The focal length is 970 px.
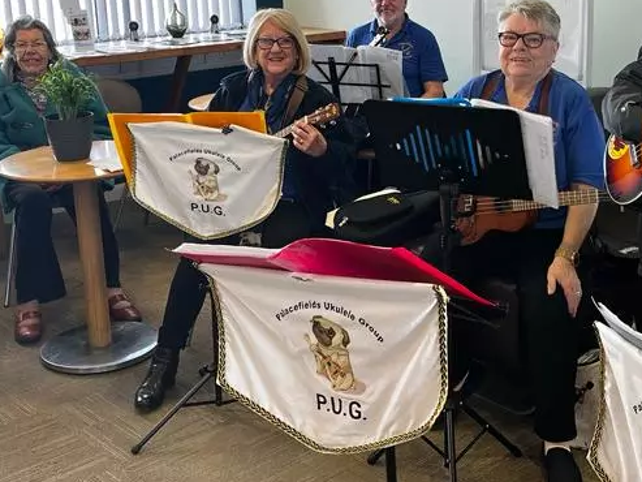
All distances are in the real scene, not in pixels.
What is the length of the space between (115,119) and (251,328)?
1.36 m

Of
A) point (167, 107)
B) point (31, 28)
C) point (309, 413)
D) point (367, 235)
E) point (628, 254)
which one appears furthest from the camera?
point (167, 107)

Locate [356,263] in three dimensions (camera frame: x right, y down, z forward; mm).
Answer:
(62, 38, 1692)

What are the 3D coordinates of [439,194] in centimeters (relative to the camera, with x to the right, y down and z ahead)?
(31, -12, 253)

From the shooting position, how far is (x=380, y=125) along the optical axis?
8.16ft

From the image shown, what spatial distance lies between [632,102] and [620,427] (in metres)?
0.84

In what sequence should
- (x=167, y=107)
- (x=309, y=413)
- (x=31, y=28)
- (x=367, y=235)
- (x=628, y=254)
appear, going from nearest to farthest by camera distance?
(x=309, y=413) < (x=367, y=235) < (x=628, y=254) < (x=31, y=28) < (x=167, y=107)

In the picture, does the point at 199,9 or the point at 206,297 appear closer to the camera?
the point at 206,297

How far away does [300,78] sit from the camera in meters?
3.23

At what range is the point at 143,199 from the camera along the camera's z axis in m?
3.05

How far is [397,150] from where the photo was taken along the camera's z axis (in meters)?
2.50

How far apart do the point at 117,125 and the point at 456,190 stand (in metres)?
1.12

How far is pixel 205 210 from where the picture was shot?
9.76ft

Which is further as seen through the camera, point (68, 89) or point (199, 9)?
point (199, 9)

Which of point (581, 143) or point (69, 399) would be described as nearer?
point (581, 143)

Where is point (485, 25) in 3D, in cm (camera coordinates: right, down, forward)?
(89, -117, 513)

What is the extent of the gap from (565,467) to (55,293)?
222cm

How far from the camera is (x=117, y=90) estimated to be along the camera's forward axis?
4.89 m

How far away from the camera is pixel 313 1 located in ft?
20.7

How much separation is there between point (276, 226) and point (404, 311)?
1583mm

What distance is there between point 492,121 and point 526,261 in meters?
0.56

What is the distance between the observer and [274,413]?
183 centimetres

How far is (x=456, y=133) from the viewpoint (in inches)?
92.9
